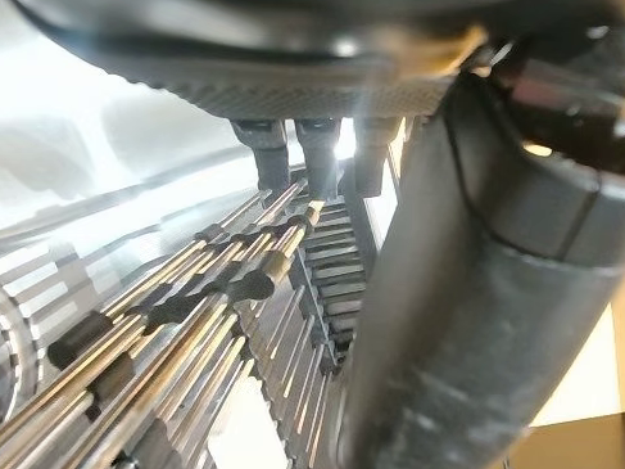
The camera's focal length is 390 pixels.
Which is farther from the spot the photo was taken from, the point at x=229, y=82 or the point at x=511, y=165? the point at x=229, y=82
Please report the distance between the lens and the point at x=444, y=279. 4.9 centimetres
Not the pixel distance, the real one: how far is the point at x=365, y=446 from the point at x=444, y=279? 3.7 centimetres
Let me check the distance from the point at x=511, y=165 to the point at x=370, y=39. 2.5 centimetres
Next, the distance between the point at x=434, y=459 and the point at x=367, y=377. 1.7 centimetres
In this picture, how far from the camera is the point at x=434, y=459? 6.2 centimetres
